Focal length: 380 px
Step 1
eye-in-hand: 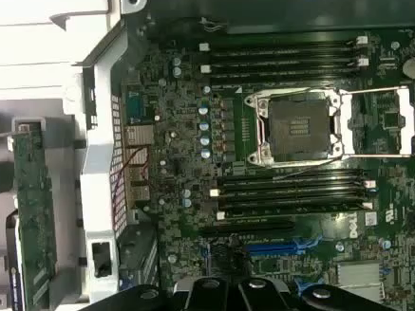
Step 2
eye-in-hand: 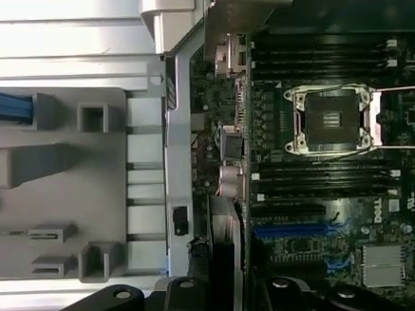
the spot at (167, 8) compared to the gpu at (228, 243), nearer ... gpu at (228, 243)
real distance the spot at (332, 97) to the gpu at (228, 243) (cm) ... 29.7
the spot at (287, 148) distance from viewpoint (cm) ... 39.7
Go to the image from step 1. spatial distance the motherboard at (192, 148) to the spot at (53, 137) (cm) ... 12.9
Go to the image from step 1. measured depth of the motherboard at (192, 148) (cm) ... 35.9
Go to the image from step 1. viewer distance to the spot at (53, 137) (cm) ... 34.6
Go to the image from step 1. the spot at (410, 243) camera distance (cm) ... 37.1
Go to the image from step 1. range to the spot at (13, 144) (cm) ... 28.9
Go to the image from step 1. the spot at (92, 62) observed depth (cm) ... 21.9
